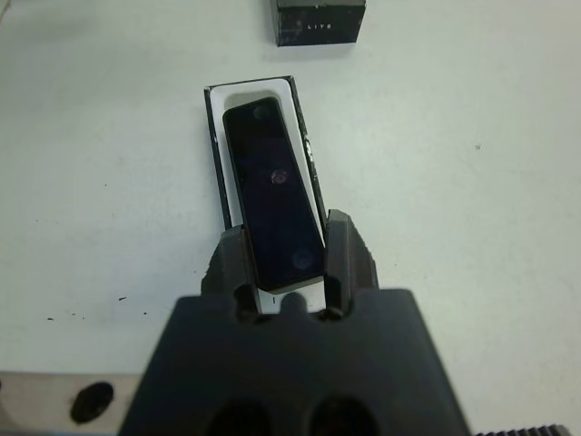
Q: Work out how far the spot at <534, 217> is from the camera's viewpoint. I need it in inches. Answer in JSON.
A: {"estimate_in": 6.5}
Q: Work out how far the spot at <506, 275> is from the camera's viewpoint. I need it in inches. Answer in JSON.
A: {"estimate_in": 6.1}
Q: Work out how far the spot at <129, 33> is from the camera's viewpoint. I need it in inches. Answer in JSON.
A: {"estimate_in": 6.7}
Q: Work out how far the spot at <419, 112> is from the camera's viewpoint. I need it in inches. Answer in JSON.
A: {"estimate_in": 6.8}
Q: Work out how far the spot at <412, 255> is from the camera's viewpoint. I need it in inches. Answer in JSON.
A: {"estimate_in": 6.0}
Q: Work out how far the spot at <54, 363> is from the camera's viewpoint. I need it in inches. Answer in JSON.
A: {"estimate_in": 5.1}
